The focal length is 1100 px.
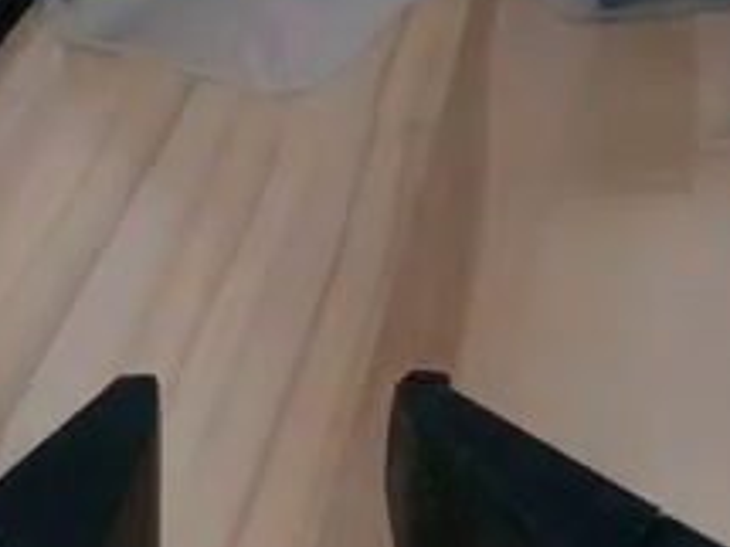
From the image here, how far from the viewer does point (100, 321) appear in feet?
1.262

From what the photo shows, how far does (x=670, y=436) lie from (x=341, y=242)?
13.3 cm

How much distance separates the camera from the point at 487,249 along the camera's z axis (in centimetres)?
37.8

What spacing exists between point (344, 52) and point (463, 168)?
0.104m

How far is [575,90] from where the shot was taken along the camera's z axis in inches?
17.14

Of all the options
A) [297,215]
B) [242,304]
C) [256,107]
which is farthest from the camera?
[256,107]

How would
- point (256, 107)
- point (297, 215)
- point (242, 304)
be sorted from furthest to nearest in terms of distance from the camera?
1. point (256, 107)
2. point (297, 215)
3. point (242, 304)

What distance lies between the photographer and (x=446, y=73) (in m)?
0.460

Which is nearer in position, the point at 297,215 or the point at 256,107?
the point at 297,215

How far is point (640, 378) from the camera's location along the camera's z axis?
327mm

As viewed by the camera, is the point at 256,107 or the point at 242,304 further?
the point at 256,107

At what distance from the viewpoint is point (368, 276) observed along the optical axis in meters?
0.378

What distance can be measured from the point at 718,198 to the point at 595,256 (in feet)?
0.149

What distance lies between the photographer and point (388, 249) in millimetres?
386

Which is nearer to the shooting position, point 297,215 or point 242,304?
point 242,304

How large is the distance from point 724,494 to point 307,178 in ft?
0.635

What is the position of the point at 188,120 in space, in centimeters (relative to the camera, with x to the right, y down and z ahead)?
(-7.7, -6.6, 47.1)

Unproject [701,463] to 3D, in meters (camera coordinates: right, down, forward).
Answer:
(0.086, 0.049, 0.305)

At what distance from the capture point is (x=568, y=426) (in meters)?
0.319

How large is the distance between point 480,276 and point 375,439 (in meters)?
0.072

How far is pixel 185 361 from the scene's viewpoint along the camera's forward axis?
1.192 ft

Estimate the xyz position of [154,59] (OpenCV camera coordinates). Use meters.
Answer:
(-0.101, -0.102, 0.515)

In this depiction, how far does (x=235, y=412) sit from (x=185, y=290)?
0.064 metres
